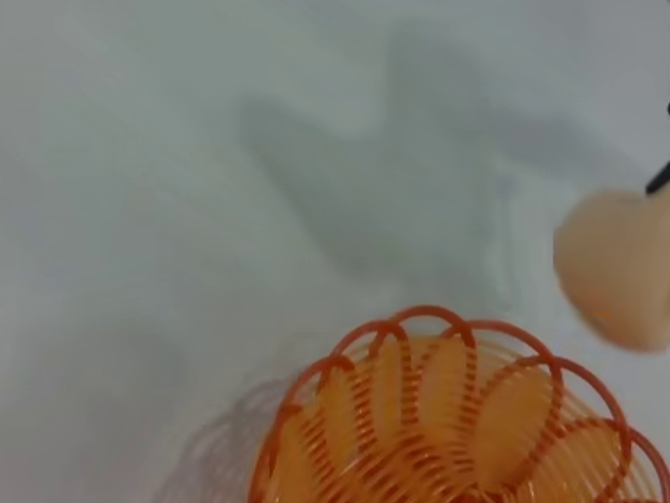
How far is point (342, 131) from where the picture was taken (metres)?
0.502 m
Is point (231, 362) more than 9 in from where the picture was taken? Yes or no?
yes
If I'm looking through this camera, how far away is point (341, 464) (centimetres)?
33.7 cm
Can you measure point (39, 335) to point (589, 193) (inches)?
12.7 in
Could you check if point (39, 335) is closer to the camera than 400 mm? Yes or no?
yes
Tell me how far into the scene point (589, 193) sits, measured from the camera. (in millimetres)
568 mm
